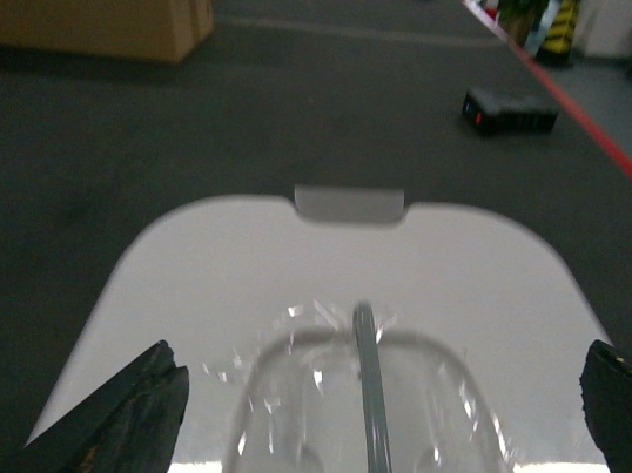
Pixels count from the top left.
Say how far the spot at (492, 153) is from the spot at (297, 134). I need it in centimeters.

30.7 centimeters

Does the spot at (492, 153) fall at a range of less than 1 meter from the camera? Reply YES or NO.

YES

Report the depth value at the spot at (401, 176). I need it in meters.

0.667 meters

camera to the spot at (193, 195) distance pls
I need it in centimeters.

59.8 centimeters

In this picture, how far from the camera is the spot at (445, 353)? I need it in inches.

8.7 inches

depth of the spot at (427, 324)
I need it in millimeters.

230 millimeters

